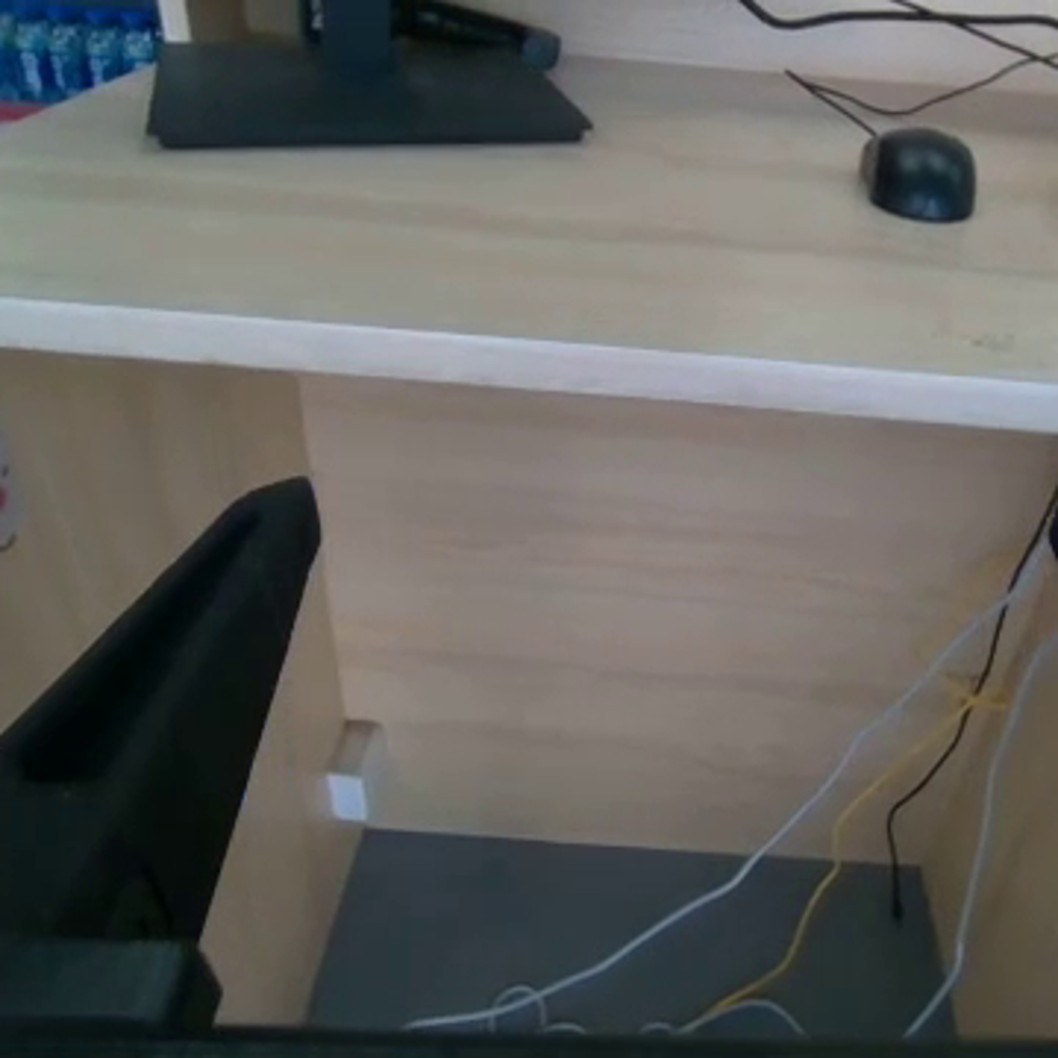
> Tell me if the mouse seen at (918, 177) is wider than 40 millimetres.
Yep.
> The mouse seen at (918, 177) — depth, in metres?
The camera is 0.452 metres from the mouse seen at (918, 177).
